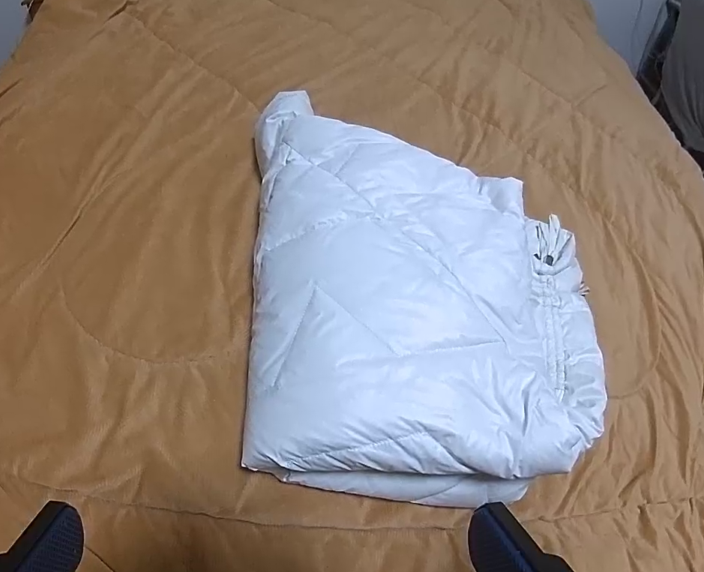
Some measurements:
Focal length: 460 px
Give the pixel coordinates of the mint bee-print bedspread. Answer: not in this picture
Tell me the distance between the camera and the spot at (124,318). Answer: 43.6 cm
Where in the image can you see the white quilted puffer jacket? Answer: (405,310)
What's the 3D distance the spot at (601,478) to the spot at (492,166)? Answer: 45.2 cm
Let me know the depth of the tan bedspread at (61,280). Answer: 44.8 cm
